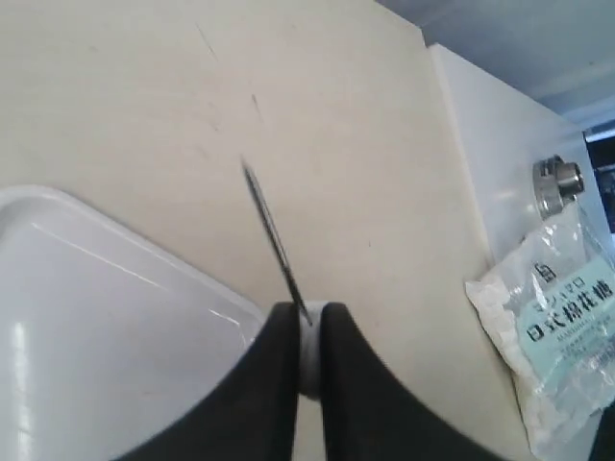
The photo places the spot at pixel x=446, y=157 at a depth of 0.729 meters.
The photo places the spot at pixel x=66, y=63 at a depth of 0.279 meters.
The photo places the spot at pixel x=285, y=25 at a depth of 0.476 meters.
